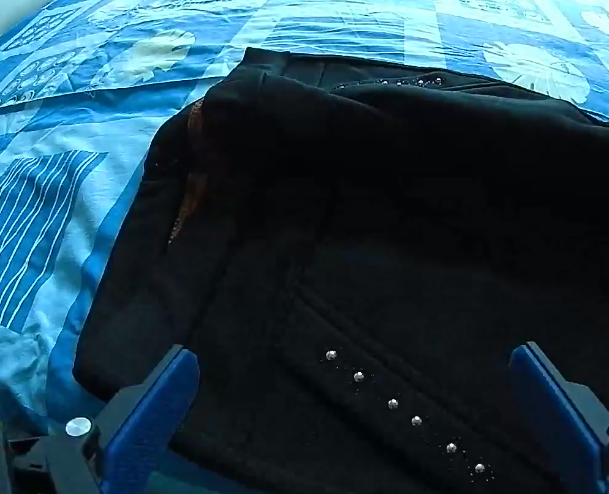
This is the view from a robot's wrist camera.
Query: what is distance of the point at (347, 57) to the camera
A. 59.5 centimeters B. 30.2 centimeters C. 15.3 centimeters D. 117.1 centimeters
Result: B.
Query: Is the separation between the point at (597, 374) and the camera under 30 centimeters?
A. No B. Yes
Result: B.
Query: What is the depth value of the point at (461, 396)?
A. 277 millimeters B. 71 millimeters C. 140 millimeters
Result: C.
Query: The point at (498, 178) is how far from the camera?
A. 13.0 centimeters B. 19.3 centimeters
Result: B.
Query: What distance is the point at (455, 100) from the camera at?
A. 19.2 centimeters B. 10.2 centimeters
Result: A.
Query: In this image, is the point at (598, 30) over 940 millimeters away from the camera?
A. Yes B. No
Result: B.
